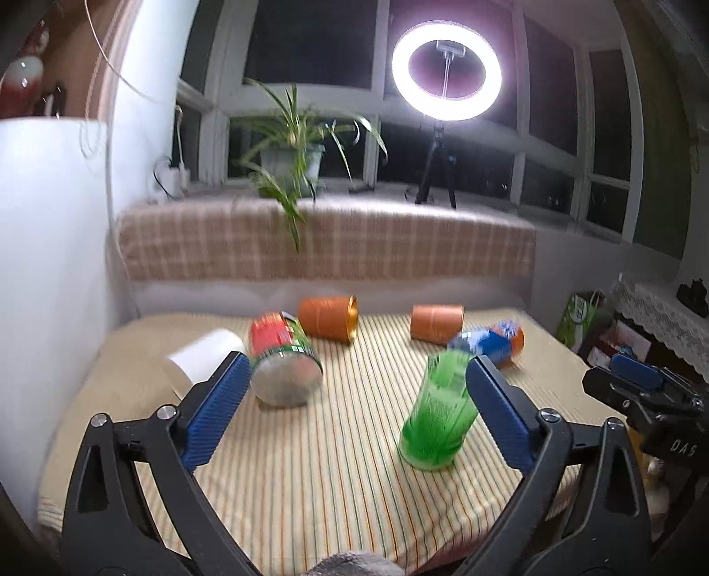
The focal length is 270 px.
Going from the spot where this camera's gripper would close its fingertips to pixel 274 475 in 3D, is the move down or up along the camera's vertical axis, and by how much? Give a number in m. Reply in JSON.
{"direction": "down", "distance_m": 0.156}

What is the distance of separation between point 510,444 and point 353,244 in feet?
1.472

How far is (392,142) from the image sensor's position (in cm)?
117.7

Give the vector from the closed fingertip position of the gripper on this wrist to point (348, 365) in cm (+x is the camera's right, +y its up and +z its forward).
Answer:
(-0.9, -8.8, 25.2)

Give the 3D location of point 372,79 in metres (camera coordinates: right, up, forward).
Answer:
(0.079, 0.915, 0.998)

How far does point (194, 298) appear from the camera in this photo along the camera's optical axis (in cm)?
47.4

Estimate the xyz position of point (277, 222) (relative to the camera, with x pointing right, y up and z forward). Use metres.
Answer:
(-0.135, 0.101, 0.452)

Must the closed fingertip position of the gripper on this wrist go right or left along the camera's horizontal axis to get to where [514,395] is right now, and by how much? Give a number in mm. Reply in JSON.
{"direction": "right", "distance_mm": 56}

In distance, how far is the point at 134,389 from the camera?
10.16 inches

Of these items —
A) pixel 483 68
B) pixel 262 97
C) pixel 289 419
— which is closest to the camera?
pixel 289 419

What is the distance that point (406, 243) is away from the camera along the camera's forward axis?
0.514m

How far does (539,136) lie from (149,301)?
78.45 inches

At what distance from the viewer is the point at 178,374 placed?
240mm

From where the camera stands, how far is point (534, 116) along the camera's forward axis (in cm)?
117.7

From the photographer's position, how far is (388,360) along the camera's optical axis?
1.307 ft

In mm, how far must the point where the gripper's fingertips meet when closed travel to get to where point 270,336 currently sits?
192

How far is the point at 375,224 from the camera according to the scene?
0.488 metres

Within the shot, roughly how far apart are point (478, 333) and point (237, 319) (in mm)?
408

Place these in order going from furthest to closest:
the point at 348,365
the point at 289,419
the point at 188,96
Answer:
the point at 188,96 → the point at 348,365 → the point at 289,419

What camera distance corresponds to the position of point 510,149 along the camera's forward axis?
1251 mm

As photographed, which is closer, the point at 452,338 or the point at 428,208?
the point at 452,338

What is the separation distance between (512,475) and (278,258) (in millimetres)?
485

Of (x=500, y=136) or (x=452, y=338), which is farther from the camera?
(x=500, y=136)

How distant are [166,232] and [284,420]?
387mm

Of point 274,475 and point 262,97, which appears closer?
point 274,475

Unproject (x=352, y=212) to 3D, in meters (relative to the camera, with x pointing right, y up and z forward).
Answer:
(-0.004, 0.120, 0.473)

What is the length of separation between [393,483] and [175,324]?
1.430 feet
